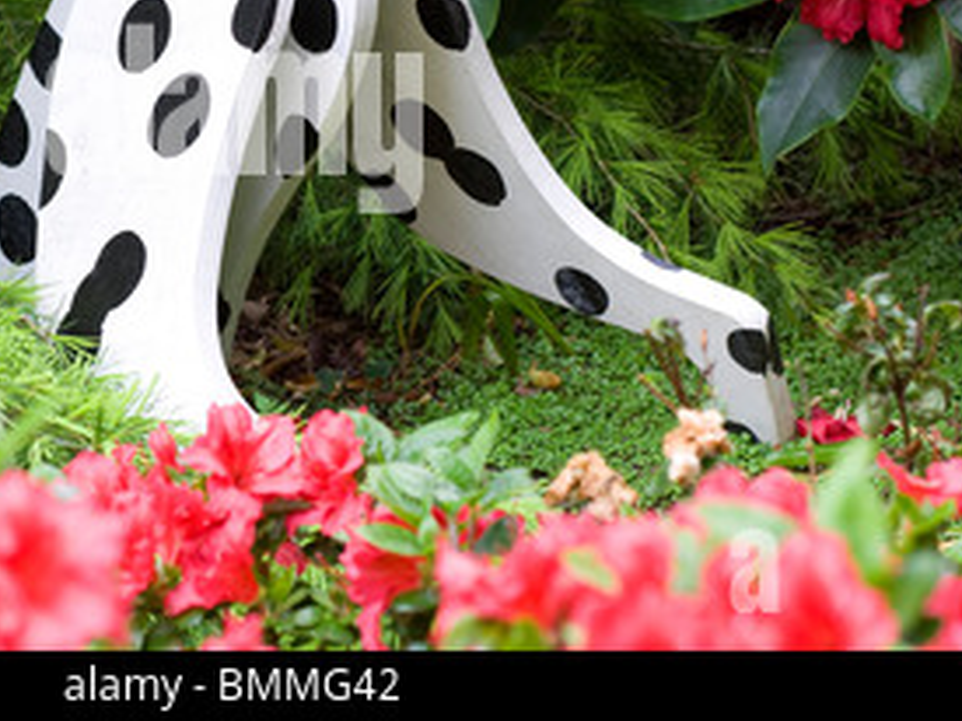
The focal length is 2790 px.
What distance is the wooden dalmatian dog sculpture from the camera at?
1.56 m.

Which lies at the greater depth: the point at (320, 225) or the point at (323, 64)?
The point at (320, 225).

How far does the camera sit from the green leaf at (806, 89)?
1.69 m.

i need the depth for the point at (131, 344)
1.54 m.

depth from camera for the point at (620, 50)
1.96 m.

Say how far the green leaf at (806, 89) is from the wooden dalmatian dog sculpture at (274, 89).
0.35 m.

